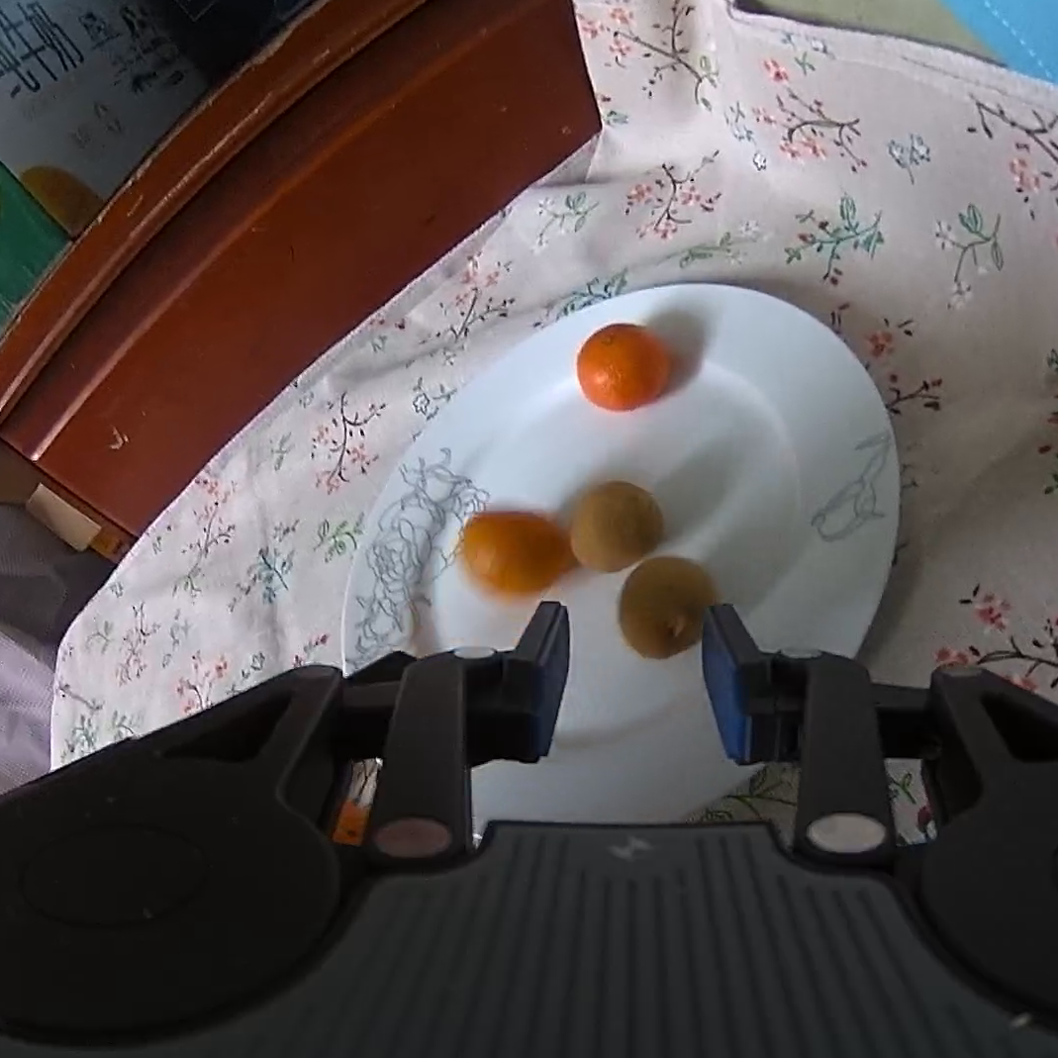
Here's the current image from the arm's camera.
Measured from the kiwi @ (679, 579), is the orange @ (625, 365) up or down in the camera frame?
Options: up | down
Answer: up
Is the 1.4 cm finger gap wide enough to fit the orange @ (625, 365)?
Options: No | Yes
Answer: No
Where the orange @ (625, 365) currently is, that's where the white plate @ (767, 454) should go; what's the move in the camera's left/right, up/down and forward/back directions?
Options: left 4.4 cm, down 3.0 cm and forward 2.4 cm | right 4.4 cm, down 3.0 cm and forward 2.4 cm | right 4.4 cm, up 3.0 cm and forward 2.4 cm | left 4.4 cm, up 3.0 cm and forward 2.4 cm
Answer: left 4.4 cm, up 3.0 cm and forward 2.4 cm
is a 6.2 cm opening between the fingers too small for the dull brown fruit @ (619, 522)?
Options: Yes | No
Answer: No
